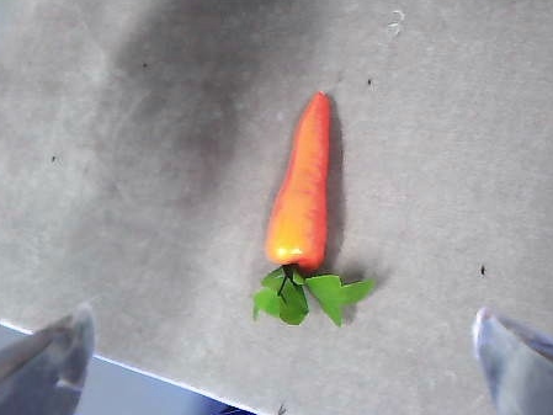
estimated depth of the carrot at pixel [303, 187] - 38.5 centimeters.
Euclidean the carrot at pixel [303, 187]–the spot at pixel [330, 26] - 15.2 centimeters.
distance camera to the spot at pixel [286, 108] - 44.6 centimeters.
estimated depth of the spot at pixel [9, 1] - 62.4 centimeters.
